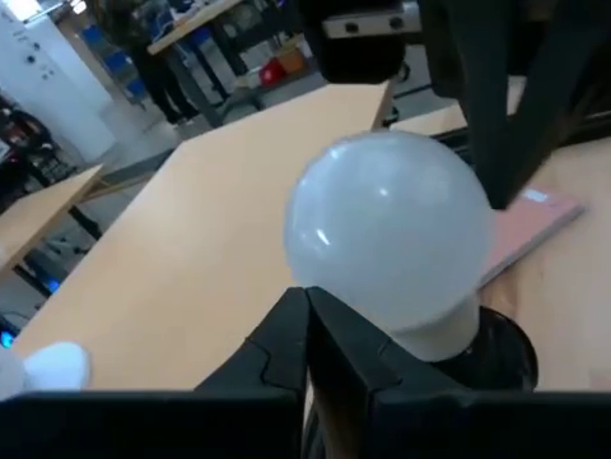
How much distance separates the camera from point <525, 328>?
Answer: About 15 in
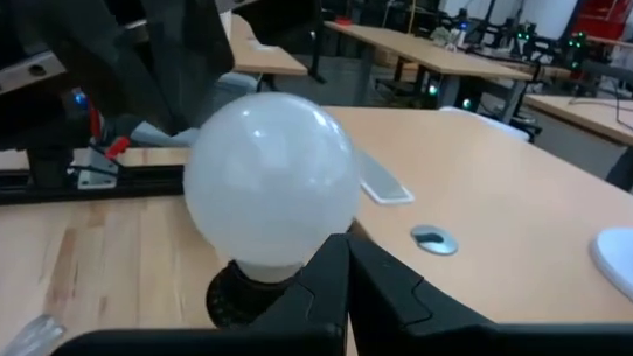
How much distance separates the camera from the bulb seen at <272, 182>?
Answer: About 4 in
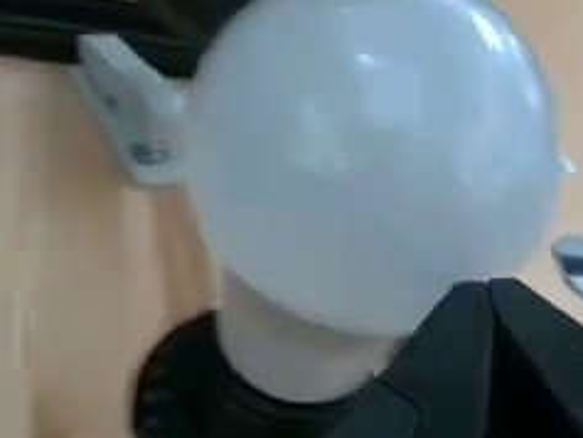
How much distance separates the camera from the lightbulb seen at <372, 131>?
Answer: About 4 in
